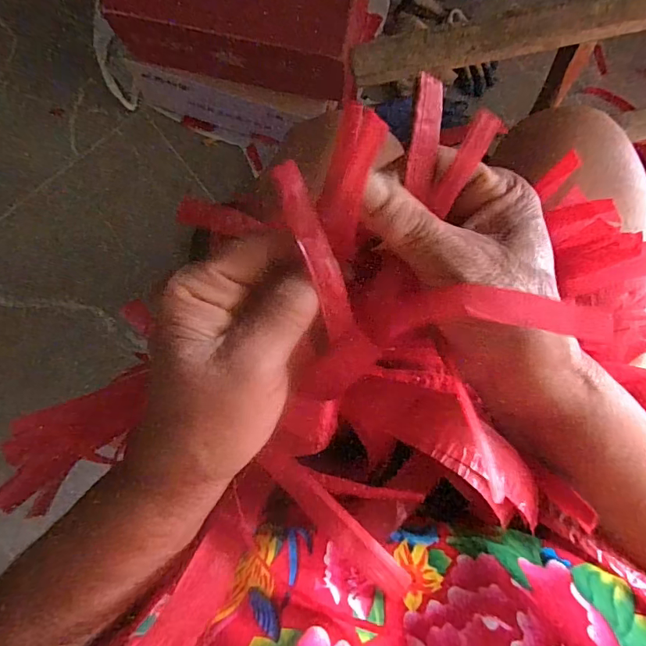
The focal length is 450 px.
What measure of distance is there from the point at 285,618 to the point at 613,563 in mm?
167

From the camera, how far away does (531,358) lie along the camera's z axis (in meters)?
0.19

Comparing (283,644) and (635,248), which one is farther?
(635,248)

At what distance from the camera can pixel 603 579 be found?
0.22 meters

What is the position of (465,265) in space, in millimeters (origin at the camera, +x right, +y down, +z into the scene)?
(59, -24, 184)

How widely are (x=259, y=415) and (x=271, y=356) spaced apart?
0.03 meters

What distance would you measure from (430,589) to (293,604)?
68 mm

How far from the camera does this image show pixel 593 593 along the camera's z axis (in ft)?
0.70

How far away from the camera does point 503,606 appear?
0.21 metres

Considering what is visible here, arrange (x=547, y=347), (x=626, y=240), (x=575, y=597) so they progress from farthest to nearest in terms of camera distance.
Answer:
(x=626, y=240) → (x=575, y=597) → (x=547, y=347)

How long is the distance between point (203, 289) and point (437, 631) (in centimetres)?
18.8

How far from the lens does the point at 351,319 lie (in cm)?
20.6

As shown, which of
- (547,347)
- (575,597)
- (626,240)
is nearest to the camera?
(547,347)

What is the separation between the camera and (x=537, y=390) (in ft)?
0.65

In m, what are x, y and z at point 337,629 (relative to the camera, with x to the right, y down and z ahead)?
(0.007, 0.139, 0.213)

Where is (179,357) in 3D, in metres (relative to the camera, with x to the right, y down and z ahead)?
(-0.058, 0.013, 0.186)

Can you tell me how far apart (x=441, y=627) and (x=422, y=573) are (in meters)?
0.03

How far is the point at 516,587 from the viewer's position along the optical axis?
21.3 centimetres

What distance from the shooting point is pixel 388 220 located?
184 mm

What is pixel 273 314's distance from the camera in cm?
19.1

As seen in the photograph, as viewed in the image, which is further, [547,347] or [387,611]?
[387,611]

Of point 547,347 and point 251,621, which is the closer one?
point 547,347

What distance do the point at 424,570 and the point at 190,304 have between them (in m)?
0.18
